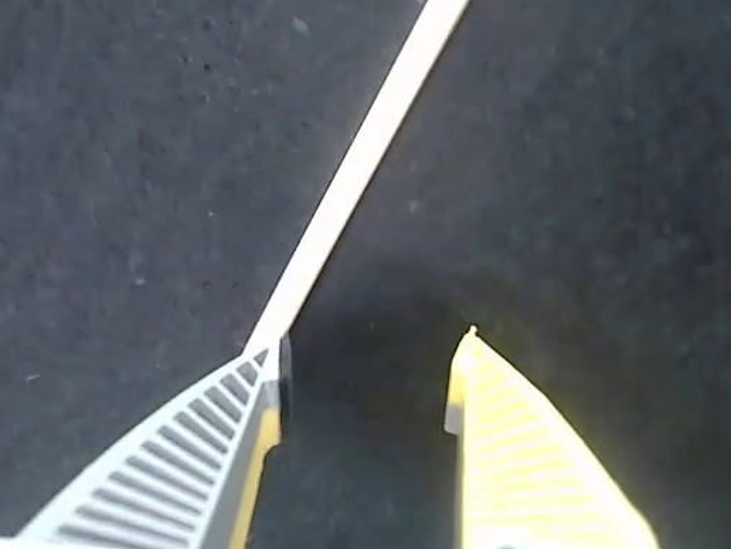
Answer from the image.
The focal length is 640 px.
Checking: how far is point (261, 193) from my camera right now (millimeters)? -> about 142 mm
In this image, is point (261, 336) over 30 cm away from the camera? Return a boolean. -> false
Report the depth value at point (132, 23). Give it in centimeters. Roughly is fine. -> about 13 cm
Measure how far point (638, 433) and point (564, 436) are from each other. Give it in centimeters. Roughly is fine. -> about 6 cm
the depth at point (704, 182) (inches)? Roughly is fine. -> about 5 in
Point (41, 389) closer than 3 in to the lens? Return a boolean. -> false
